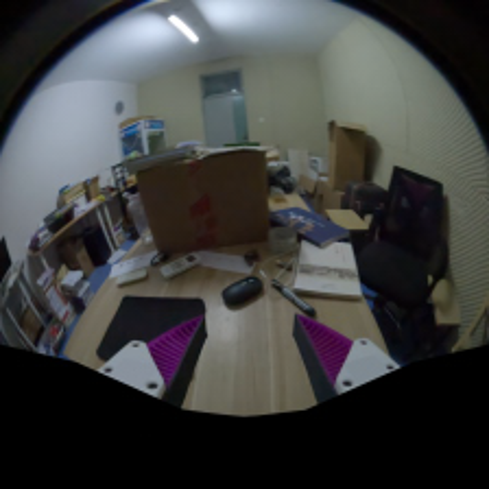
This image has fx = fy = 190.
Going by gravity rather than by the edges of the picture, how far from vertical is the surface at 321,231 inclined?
About 84 degrees
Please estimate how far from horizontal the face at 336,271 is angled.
About 1 degree
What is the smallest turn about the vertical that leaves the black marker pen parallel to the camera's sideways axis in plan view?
About 57 degrees
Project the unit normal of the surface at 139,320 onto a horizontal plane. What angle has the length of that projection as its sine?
About 3 degrees
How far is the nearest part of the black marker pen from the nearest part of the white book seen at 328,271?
About 9 millimeters
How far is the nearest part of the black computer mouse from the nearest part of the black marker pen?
About 29 millimeters
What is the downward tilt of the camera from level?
About 31 degrees
